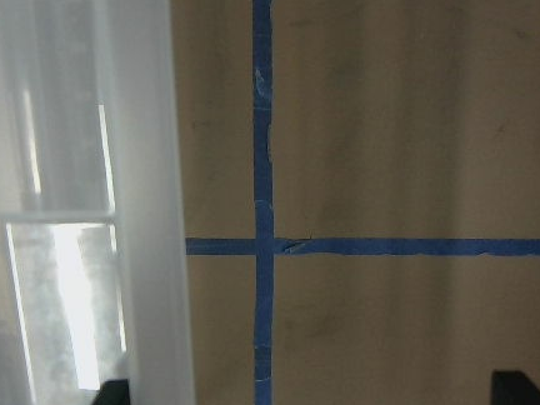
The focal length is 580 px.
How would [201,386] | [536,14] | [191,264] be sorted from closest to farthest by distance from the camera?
[536,14], [191,264], [201,386]

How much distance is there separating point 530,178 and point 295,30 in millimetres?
149

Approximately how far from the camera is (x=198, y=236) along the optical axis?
325 mm

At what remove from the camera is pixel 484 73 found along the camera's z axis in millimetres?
298

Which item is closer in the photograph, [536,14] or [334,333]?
[536,14]

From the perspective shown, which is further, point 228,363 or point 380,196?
point 228,363

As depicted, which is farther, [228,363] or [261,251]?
[228,363]

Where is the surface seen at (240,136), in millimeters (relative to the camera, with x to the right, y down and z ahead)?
(-16, -35, 308)

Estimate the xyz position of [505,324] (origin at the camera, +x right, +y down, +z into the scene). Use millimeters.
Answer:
(136, 71, 340)

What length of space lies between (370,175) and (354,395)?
0.14 metres

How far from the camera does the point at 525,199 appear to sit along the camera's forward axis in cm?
31.8

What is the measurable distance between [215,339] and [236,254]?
0.06 m

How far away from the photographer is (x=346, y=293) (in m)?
0.34

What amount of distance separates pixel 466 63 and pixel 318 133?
84 mm

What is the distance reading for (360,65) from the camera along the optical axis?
11.69 inches

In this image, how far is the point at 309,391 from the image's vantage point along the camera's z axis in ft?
1.16

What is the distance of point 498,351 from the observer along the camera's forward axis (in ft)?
1.14

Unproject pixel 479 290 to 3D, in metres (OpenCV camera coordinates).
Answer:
(0.119, 0.050, 0.334)

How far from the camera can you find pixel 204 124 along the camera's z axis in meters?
0.31

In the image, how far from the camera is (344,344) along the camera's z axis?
1.132 feet

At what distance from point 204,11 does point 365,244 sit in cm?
15.2

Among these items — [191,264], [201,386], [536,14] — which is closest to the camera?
[536,14]
